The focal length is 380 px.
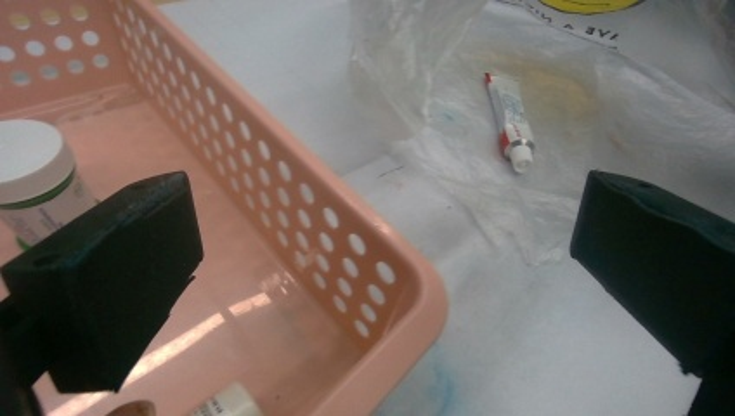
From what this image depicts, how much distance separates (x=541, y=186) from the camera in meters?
0.27

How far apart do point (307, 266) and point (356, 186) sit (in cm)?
8.5

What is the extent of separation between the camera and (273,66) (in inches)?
12.51

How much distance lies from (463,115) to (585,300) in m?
0.17

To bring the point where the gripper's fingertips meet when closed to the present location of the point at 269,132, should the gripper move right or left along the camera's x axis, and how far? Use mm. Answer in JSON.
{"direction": "left", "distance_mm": 44}

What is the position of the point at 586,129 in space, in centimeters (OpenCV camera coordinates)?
(19.2, -7.0, 32.8)

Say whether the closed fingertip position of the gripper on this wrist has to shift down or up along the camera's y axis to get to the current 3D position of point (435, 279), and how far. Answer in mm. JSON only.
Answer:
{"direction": "down", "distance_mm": 27}

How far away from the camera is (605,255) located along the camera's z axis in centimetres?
7.6

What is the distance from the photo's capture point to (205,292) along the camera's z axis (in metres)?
0.19

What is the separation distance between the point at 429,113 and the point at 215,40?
0.20 metres

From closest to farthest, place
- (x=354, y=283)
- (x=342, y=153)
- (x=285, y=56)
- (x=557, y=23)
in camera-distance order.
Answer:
(x=354, y=283) → (x=342, y=153) → (x=285, y=56) → (x=557, y=23)

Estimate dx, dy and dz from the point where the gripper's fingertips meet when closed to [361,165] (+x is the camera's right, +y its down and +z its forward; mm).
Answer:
(-9, -25, 154)

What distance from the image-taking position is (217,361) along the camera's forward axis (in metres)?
0.17

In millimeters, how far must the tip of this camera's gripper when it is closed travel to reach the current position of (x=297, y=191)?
58

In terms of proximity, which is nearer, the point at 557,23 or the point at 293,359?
the point at 293,359

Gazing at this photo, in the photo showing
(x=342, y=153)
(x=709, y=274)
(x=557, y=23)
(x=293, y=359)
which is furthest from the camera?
(x=557, y=23)

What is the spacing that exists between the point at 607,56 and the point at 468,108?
232mm

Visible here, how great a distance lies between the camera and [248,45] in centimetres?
33.3

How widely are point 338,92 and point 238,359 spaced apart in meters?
0.22

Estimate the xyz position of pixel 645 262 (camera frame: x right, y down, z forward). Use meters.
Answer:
(0.051, 0.010, 0.068)

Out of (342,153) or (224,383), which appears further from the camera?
(342,153)

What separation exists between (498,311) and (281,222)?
0.13m

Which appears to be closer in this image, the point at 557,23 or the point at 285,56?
the point at 285,56

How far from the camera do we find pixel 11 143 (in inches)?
6.21

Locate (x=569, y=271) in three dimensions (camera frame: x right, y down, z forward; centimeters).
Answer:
(12.4, 3.9, 23.1)

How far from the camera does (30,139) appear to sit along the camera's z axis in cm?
16.0

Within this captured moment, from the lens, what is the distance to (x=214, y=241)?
204mm
